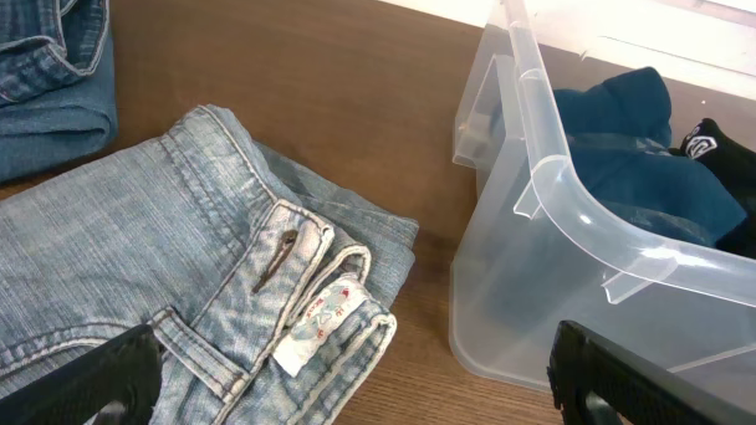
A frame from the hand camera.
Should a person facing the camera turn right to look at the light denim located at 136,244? yes
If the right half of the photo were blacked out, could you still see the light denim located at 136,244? yes
